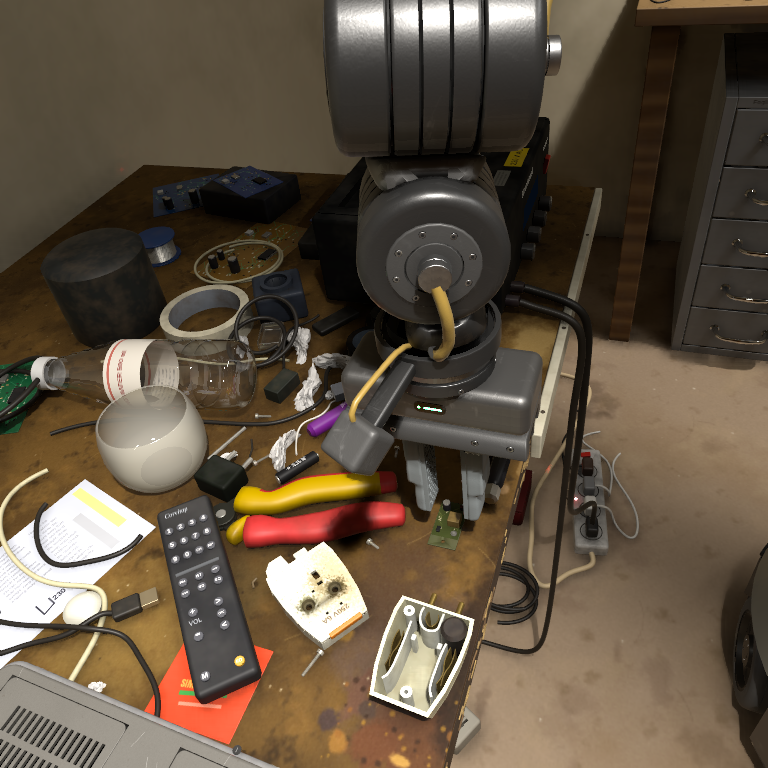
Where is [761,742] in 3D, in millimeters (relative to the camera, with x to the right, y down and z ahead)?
(524, 497, 938)

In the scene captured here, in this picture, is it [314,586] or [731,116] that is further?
[731,116]

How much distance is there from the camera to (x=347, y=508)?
1.648 feet

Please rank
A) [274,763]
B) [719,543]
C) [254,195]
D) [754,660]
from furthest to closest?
[719,543] → [754,660] → [254,195] → [274,763]

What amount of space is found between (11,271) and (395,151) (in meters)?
0.760

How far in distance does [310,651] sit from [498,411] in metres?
0.206

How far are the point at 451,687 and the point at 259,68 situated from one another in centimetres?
136.4

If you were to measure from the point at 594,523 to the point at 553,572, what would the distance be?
0.359 metres

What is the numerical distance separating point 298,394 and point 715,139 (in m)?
1.166

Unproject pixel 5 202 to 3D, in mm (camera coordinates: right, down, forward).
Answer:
(-508, -243, 907)

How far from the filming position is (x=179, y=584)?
46.3 cm

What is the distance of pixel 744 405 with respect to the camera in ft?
5.008

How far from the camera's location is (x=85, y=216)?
0.967 metres

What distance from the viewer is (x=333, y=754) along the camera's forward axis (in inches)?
15.39

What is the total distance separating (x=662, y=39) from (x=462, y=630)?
1.257 meters

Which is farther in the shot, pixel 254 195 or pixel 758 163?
pixel 758 163

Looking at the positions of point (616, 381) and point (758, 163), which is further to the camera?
point (616, 381)

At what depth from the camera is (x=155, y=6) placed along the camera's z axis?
3.665 feet

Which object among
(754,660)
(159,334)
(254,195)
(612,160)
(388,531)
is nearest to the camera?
(388,531)

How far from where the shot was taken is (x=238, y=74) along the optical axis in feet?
4.475

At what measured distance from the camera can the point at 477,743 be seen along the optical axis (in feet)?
3.477

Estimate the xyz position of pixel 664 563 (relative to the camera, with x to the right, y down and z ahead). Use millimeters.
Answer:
(521, 333, 1256)

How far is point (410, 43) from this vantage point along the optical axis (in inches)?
9.71
